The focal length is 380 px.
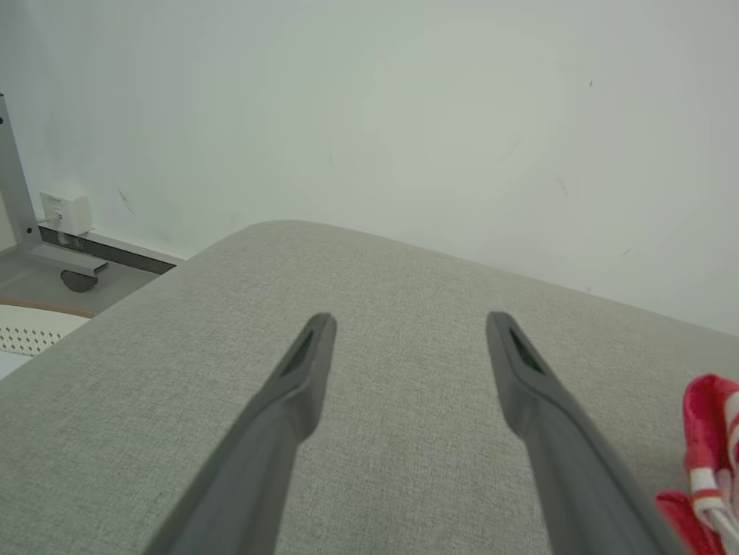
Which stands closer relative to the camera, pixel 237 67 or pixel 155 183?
pixel 237 67

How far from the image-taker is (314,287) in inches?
14.09

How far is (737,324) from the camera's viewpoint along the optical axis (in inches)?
26.41

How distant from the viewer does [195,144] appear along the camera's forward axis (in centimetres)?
80.5

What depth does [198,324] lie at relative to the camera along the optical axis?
0.300 metres

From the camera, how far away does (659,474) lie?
0.212m

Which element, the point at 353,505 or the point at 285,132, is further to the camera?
the point at 285,132

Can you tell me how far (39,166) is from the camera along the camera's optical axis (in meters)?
0.931

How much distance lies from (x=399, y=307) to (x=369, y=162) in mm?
458

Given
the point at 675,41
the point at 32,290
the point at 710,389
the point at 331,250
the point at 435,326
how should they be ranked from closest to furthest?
the point at 710,389
the point at 435,326
the point at 331,250
the point at 675,41
the point at 32,290

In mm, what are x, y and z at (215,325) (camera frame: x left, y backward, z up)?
(117, -299, -37)

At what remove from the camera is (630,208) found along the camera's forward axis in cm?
64.2

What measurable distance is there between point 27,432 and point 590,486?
277 millimetres

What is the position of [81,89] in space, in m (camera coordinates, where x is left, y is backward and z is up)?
(0.595, -0.820, 0.390)

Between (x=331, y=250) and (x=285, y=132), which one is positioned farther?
(x=285, y=132)

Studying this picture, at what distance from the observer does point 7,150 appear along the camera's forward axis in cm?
76.5

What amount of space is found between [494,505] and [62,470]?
22.3 cm

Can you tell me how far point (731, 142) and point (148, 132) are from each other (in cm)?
109.0

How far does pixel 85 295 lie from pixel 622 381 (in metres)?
1.019

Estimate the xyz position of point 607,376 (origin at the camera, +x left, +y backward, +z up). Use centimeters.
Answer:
(-19.6, -28.8, -8.1)

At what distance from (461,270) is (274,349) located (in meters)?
0.249

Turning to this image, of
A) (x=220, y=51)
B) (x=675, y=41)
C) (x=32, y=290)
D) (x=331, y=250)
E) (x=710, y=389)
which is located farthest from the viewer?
(x=32, y=290)

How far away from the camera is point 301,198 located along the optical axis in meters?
0.795
